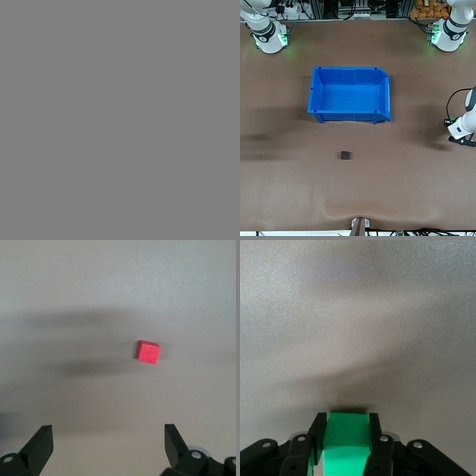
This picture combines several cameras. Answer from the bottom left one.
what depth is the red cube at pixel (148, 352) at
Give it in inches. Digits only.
14.1
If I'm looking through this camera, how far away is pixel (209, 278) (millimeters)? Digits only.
350
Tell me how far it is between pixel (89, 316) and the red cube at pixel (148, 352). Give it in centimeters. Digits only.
13.5
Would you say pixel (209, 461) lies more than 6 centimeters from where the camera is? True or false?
true
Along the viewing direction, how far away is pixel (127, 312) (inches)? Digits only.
14.6
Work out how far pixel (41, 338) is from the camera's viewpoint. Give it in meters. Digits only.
0.387
